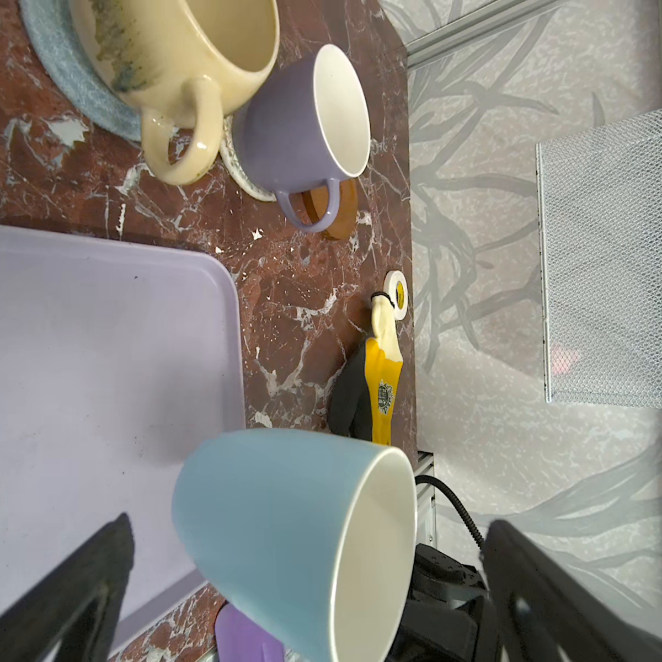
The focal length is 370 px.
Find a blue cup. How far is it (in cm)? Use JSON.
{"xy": [292, 504], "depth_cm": 14.2}
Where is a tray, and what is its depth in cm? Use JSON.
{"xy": [12, 373], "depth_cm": 18.6}
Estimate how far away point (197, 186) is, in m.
0.288
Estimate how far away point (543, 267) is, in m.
0.543
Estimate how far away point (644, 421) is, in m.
0.546
